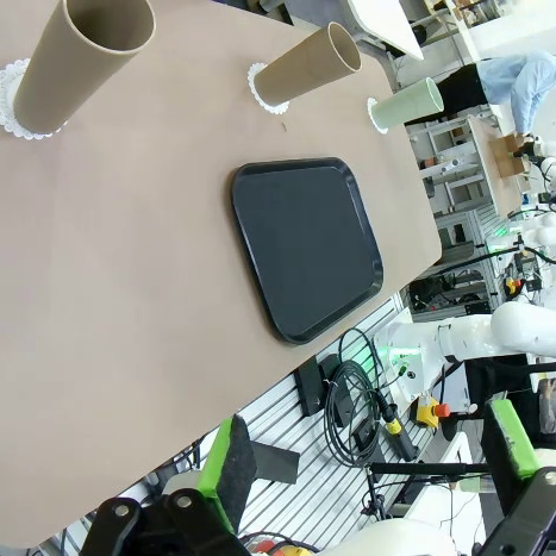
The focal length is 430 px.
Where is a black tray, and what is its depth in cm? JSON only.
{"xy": [299, 208], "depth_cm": 66.6}
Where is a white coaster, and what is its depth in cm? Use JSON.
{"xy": [278, 110], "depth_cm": 67.2}
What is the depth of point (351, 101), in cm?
90.6
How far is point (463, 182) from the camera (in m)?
2.743
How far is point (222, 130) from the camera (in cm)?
55.8
